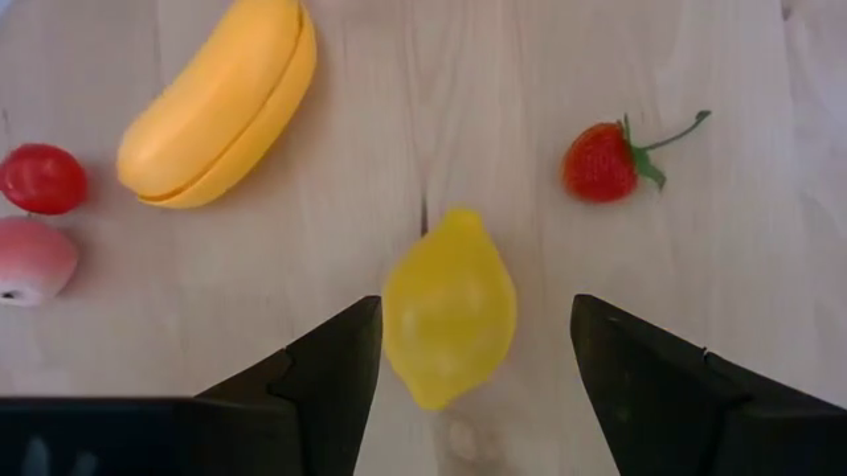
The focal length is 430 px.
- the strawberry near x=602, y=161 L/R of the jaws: Right
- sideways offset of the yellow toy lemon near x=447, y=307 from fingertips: Left by 0.005 m
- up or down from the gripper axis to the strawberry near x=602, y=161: Up
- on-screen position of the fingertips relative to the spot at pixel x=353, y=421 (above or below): Above
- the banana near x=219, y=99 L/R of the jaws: Left
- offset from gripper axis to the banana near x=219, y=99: Left by 0.075 m; up by 0.052 m
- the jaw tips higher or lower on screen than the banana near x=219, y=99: Lower
